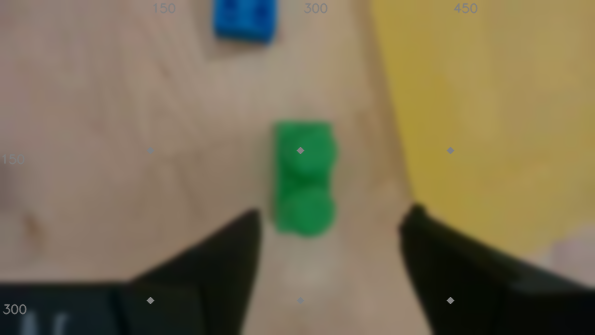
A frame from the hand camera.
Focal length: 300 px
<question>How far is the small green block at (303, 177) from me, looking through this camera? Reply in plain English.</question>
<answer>It's 0.161 m away.</answer>
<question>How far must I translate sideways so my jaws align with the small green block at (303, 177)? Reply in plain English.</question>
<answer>It comes to 0.008 m left.</answer>
